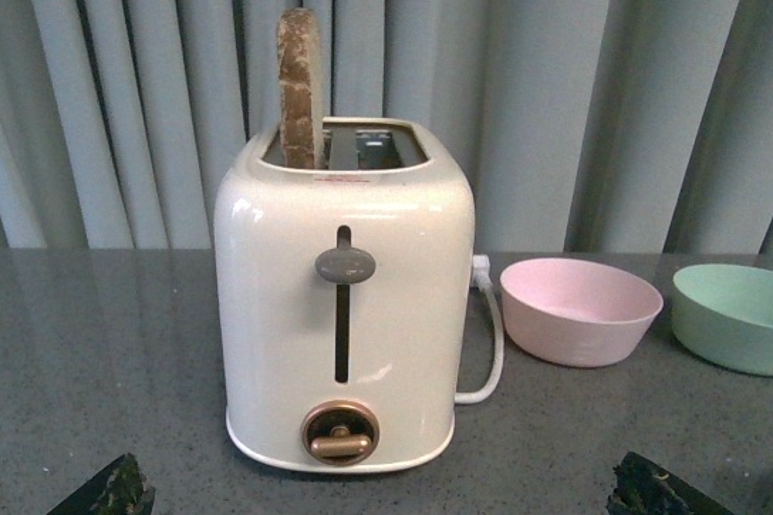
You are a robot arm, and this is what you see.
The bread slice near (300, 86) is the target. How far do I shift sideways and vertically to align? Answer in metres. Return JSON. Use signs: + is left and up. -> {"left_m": 0.019, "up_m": 0.037}
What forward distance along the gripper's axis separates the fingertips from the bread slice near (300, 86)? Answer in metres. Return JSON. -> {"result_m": 0.256}
